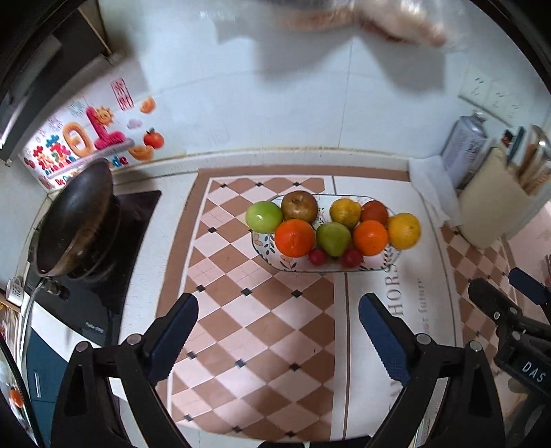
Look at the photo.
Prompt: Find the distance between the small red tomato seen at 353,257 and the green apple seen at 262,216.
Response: 158 millimeters

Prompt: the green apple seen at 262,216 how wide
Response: 60 millimeters

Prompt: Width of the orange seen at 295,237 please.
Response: 63 millimeters

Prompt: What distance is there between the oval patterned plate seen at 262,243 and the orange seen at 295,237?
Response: 73 millimeters

